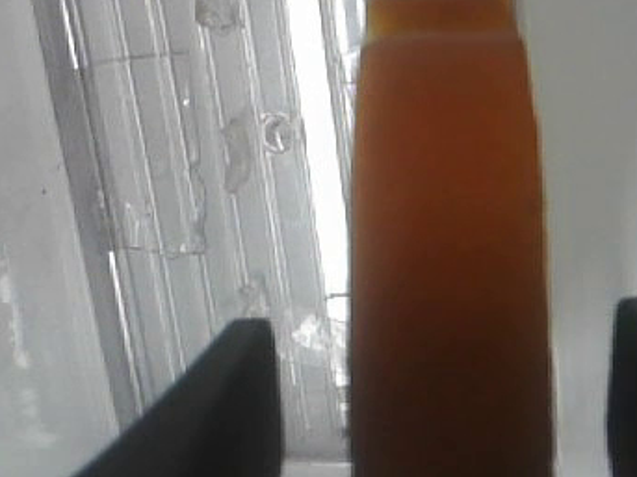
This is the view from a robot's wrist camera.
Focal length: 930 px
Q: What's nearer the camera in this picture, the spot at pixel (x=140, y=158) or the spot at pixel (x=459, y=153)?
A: the spot at pixel (x=459, y=153)
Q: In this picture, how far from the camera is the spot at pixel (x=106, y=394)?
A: 27.8 centimeters
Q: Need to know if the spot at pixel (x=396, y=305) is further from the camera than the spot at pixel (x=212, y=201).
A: no
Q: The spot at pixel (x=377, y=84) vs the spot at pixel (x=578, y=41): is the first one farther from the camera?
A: no
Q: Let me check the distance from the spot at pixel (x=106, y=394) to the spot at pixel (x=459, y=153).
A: 20.7 centimeters
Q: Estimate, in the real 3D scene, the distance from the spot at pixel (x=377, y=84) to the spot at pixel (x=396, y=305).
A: 2.3 centimeters
